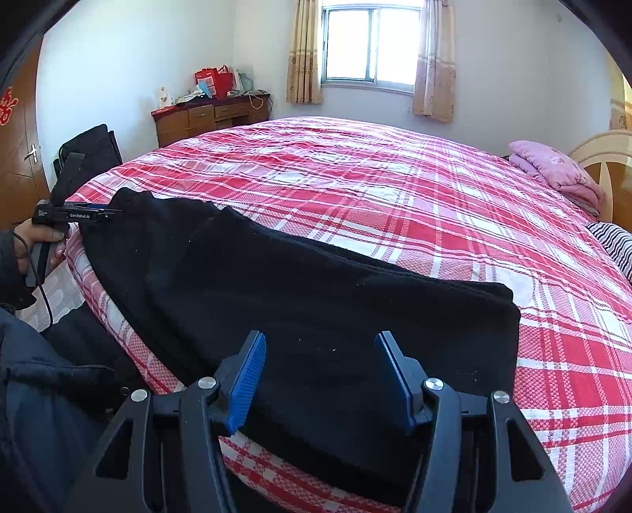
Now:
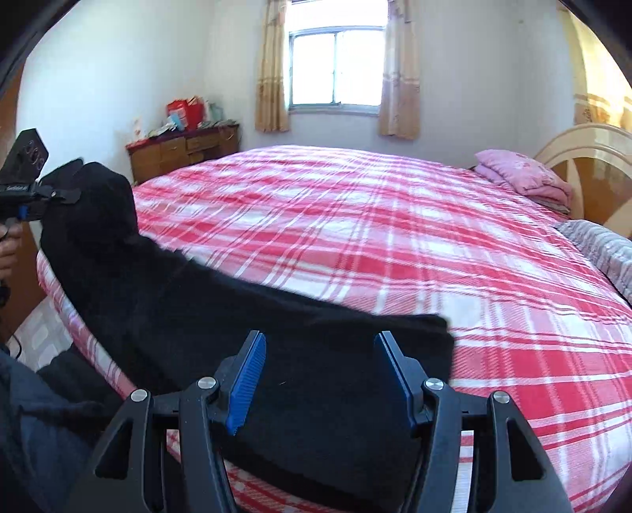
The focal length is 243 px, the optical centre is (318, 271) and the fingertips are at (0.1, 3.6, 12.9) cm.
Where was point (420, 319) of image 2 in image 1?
[486, 288]
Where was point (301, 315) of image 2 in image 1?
[357, 273]
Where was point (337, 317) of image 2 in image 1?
[393, 277]
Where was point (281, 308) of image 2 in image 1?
[328, 264]
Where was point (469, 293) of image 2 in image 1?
[521, 271]
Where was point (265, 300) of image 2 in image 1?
[310, 255]
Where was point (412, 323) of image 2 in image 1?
[478, 291]
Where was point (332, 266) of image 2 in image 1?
[381, 229]
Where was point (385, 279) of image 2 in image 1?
[437, 247]
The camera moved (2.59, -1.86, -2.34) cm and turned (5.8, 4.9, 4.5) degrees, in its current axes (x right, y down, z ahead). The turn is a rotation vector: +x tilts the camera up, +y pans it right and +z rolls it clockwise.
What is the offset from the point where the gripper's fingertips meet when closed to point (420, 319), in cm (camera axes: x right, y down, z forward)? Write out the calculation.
Same point in image 1: (486, 288)
Lens distortion: too large to triangulate
Estimated depth ≈ 17.5 cm
Right of the camera ≈ 8.0 cm
Down from the camera ≈ 3.8 cm
From the fingertips = (right, down, depth) − fingertips = (8.0, 3.8, 17.5) − (0.1, 3.6, 12.9) = (7.9, 0.2, 4.6) cm
Would the fingertips close on that exact spot? no
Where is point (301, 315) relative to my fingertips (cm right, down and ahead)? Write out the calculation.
Same point in image 1: (357, 273)
Lens distortion: small
Without the rotation = (357, 273) rotated by (-5.8, -4.9, -4.5) degrees = (337, 295)
Parallax in x = 337 − 301 = 36 px
Pixels from centre = 337 − 318 = 19 px
Depth = (focal length × move right − pixels from centre × move ahead) / parallax = (243 × 2.59 − 19 × (-2.34)) / 36 = (629.37 − (-44.46)) / 36 = 673.83 / 36 = 18.7 cm
Right of the camera = (x − centre x) × depth / focal length = (301 − 318) × 18.7 / 243 = -1.3 cm
Down from the camera = (y − centre y) × depth / focal length = (315 − 271) × 18.7 / 243 = 3.4 cm
From the fingertips = (right, down, depth) − fingertips = (-1.3, 3.4, 18.7) − (0.1, 3.6, 12.9) = (-1.4, -0.2, 5.8) cm
Would the fingertips close on that exact spot? no
